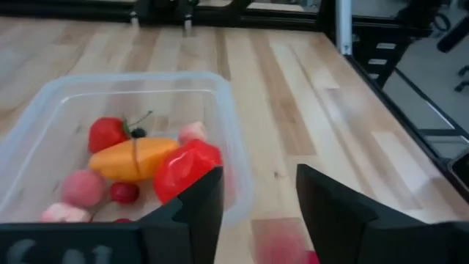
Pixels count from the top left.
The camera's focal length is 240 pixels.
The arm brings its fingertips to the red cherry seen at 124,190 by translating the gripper eleven centimetres left, six centimetres down and eight centimetres forward.
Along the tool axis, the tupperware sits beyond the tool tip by twenty-four centimetres.
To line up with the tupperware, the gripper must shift left.
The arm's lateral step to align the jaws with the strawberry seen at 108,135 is fourteen centimetres left.
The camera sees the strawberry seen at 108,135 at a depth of twenty-three centimetres.
